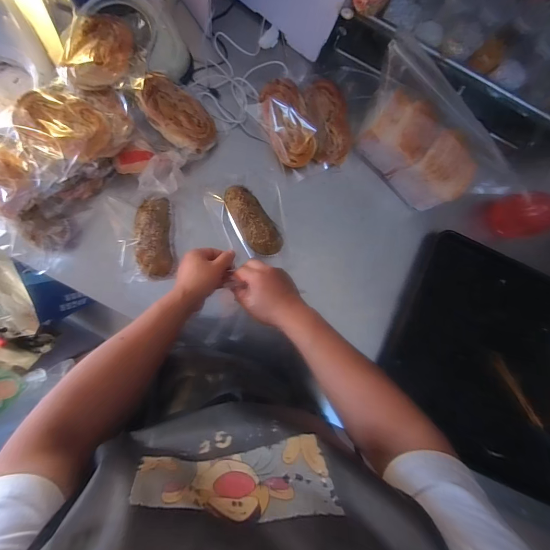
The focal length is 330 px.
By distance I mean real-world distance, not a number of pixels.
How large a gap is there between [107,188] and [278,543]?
23.46 inches

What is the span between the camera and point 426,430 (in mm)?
415

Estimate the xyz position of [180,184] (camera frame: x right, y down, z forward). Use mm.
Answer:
(-176, -172, 586)

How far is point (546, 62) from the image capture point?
20.48 inches

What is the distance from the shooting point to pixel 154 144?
0.576 m

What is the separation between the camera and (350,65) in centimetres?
66.6

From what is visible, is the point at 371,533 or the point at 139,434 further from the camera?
the point at 139,434

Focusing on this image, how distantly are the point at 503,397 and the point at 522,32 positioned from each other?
66.2 cm

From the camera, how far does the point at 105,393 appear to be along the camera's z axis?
1.281 ft

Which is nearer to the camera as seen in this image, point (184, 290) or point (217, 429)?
point (217, 429)

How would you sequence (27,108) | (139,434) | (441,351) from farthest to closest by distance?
(441,351), (27,108), (139,434)

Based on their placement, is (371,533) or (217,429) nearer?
(371,533)

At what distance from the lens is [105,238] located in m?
0.596

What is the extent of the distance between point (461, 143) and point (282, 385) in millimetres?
497

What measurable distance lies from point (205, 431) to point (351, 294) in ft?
1.336

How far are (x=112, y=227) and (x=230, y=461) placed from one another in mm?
444

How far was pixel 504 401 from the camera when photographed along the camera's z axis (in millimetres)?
705

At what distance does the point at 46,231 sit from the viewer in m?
0.554

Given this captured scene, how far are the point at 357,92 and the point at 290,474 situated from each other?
68.7cm

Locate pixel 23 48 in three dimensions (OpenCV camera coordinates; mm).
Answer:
(-459, -414, 534)

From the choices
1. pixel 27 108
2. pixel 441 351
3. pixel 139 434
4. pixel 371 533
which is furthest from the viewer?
pixel 441 351

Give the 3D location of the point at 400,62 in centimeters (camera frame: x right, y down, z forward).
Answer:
(19.8, -33.9, 49.1)

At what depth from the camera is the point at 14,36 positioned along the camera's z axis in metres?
0.537
